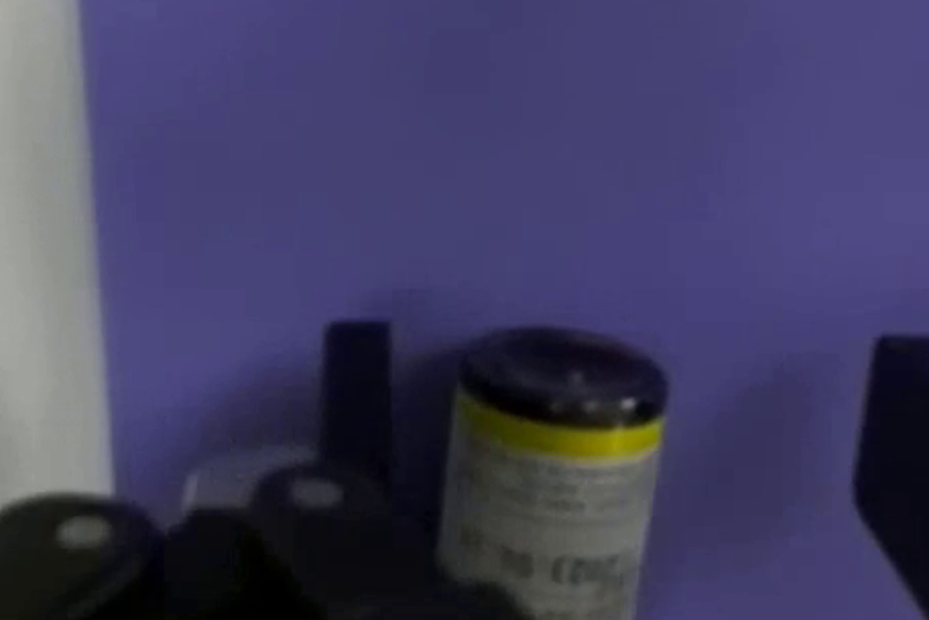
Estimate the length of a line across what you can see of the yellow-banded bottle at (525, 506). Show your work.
True span ≈ 2.4 cm
Opposite edges: (441, 494), (648, 525)
Span in the image = √((648 - 441)² + (525 - 494)²) = 209 px
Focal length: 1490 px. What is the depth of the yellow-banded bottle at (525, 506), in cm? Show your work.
Depth = focal length × true span / span in the image = 1490 × 2.4 / 209 = 17.1 cm
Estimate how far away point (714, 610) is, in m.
0.193
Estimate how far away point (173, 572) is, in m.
0.121
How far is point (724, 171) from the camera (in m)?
0.177
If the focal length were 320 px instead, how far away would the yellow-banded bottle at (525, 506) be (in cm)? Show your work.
Depth = focal length × true span / span in the image = 320 × 2.4 / 209 = 3.7 cm
